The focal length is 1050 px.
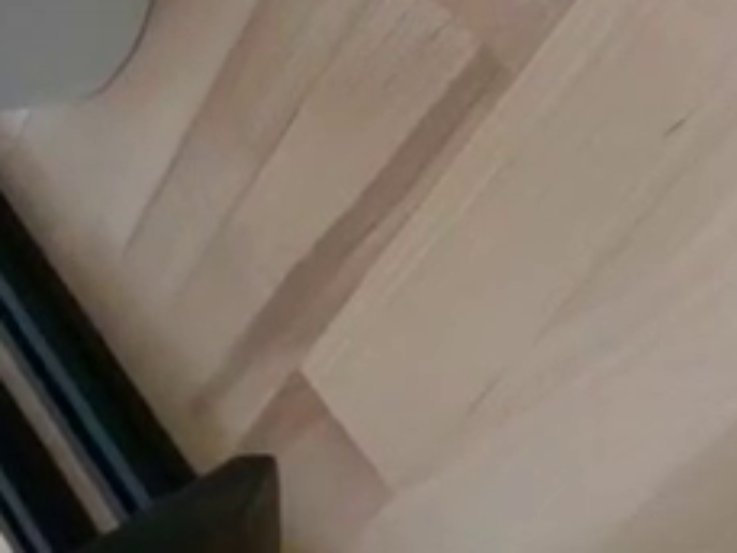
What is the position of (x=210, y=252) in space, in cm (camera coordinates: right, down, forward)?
(-4.6, -0.7, 31.6)

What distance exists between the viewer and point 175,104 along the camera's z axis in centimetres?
32.1

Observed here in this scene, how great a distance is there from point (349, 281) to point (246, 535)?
0.192m

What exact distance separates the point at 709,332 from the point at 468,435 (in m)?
0.070

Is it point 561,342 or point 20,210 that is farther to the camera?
point 20,210

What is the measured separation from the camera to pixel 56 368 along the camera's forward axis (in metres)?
0.336

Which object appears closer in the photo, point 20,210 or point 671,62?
point 671,62

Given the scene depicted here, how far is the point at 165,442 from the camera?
33.1cm

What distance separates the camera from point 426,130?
265mm

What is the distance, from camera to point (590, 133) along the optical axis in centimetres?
23.8

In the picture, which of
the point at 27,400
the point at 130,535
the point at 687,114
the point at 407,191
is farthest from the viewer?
the point at 27,400

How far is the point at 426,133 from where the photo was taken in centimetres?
26.6

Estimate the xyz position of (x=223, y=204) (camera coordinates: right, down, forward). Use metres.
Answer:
(-0.042, -0.021, 0.311)

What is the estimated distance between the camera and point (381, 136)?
27.4cm

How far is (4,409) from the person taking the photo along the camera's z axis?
360 mm

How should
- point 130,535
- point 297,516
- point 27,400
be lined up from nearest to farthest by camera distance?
point 130,535 < point 297,516 < point 27,400

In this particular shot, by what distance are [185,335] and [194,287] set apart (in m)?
0.016

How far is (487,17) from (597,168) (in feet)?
0.153

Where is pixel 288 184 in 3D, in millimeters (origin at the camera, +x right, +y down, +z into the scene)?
(-22, -25, 295)

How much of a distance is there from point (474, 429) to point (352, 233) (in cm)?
6.2

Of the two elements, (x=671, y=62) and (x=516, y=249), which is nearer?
(x=671, y=62)

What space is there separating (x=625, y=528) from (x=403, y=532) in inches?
2.57

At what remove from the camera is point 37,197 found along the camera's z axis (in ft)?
1.201
